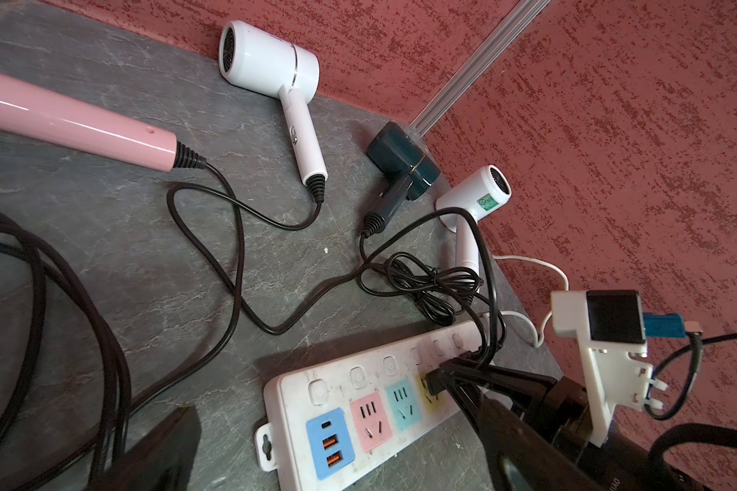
1. The white blow dryer seen at column 263, row 62 left of the gripper? Format: JSON
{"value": true}
2. Is the white blow dryer seen at column 263, row 62 beyond where the jaws end up after a 200 mm advance along their pointing direction? Format: JSON
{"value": true}
3. up or down in the picture so the gripper points at the white blow dryer seen at column 263, row 62
Format: JSON
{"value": "up"}
